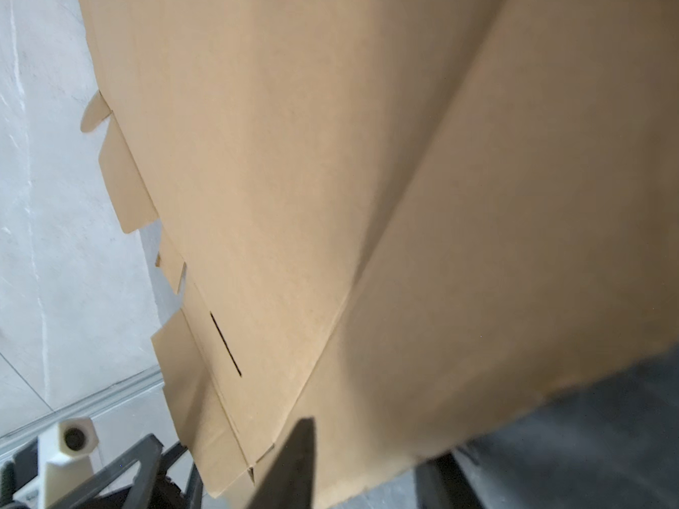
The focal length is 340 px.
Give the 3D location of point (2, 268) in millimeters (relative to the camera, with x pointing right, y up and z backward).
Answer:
(-457, -17, -502)

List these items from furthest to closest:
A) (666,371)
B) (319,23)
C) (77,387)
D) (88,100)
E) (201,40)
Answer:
1. (77,387)
2. (88,100)
3. (201,40)
4. (319,23)
5. (666,371)

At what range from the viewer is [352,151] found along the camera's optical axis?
79mm

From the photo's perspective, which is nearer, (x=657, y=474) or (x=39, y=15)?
(x=657, y=474)

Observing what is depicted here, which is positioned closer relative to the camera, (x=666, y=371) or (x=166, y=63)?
(x=666, y=371)

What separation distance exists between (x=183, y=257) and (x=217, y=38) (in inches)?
8.48

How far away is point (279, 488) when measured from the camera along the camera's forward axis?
7.0 cm

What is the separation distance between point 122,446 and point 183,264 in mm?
696

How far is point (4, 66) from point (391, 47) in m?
0.48

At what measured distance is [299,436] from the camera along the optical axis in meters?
0.09

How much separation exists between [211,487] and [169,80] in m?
0.29

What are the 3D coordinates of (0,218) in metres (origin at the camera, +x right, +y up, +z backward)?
(-0.420, 0.044, -0.458)

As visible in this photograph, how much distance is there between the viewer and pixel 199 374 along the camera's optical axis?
330 mm

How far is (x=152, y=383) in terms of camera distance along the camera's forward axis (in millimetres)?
864

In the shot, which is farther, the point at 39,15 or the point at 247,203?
the point at 39,15

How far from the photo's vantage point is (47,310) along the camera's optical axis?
58.8 centimetres

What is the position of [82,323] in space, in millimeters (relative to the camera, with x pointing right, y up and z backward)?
(-453, -114, -648)

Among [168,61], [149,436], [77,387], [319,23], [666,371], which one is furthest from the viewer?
[77,387]

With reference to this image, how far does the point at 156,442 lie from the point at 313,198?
258mm

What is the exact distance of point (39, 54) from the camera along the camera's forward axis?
1.212ft

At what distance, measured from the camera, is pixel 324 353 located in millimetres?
128

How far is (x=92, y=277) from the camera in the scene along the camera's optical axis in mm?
593
